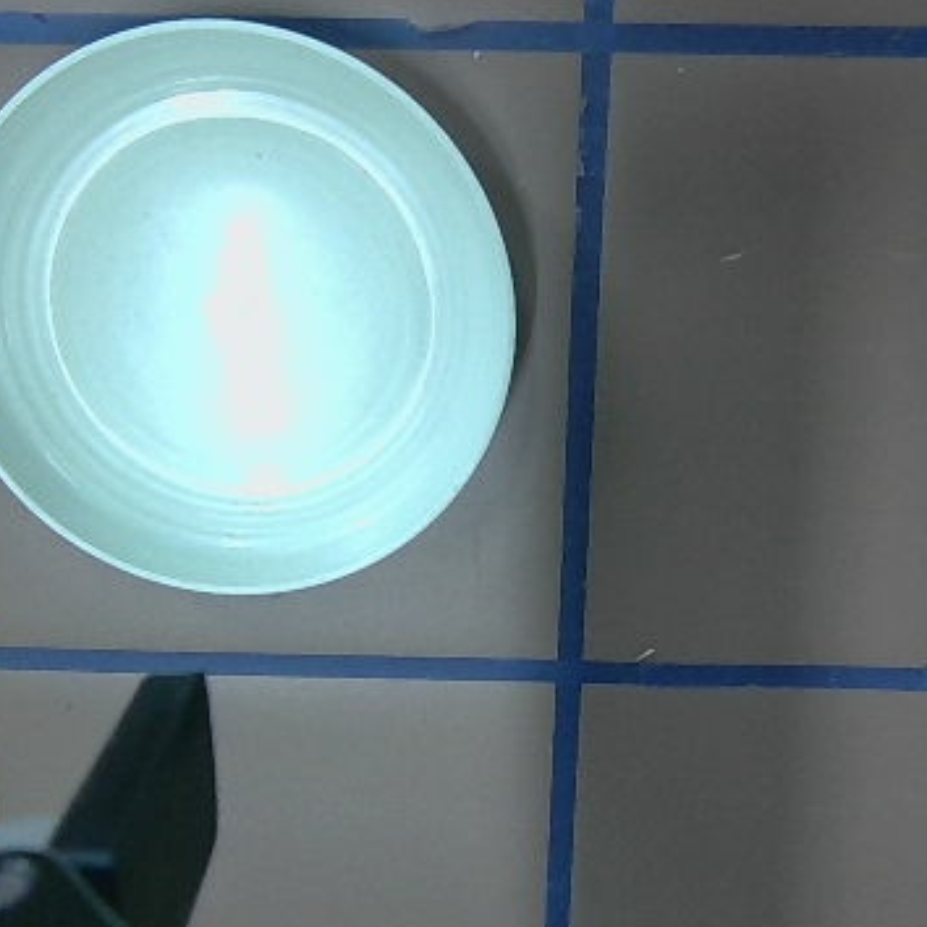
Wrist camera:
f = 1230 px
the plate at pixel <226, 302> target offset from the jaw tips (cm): 11.1 to the left / 1.4 up / 28.0 forward
